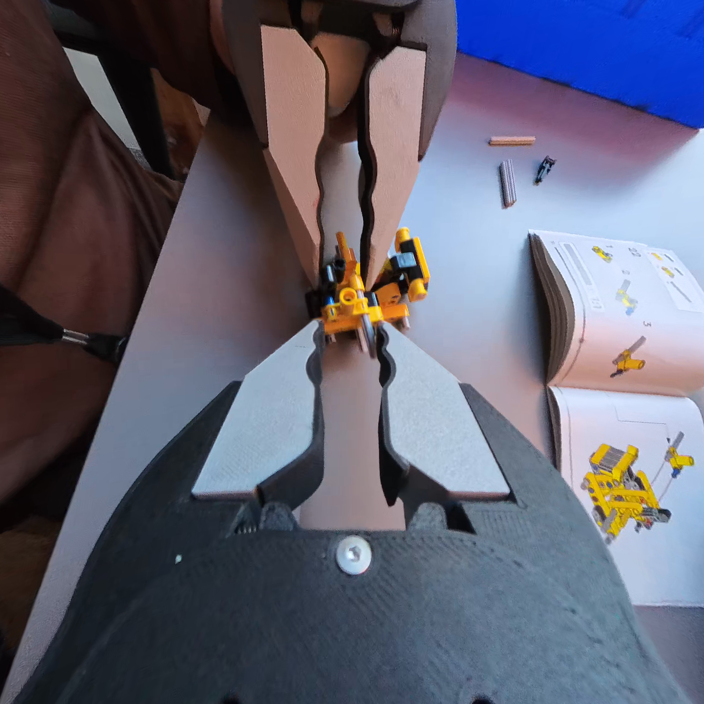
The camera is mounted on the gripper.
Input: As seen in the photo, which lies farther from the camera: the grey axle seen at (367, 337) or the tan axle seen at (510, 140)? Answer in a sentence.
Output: The tan axle is the more distant one.
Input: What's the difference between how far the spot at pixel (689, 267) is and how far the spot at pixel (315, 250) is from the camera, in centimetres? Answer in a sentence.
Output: My estimate is 8.8 centimeters.
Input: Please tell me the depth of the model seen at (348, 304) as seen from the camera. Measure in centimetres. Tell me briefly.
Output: Somewhere near 14.1 centimeters.
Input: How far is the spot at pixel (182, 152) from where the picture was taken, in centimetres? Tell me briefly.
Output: About 92.8 centimeters.
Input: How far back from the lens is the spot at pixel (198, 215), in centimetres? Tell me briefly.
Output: Estimated at 19.8 centimeters.
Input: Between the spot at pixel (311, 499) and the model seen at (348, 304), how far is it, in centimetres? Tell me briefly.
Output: Looks like 10.7 centimeters.
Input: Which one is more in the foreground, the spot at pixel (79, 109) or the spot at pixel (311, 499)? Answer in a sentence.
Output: It looks like the spot at pixel (311, 499) is nearer.
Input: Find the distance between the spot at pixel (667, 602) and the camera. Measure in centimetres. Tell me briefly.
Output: Somewhere near 16.4 centimeters.
